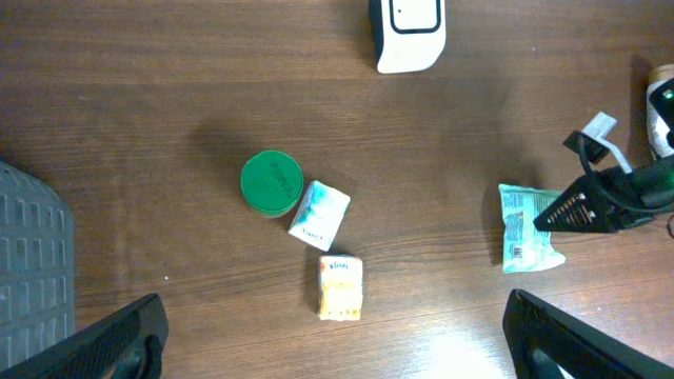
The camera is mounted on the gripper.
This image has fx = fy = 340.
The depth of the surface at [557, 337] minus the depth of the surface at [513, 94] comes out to -471 millimeters.
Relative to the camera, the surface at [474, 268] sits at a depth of 483 millimeters.
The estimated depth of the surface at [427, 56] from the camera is 480 millimeters.
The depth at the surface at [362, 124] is 483 millimeters.
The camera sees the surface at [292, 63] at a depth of 476 millimeters.
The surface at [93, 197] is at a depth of 399 millimeters.
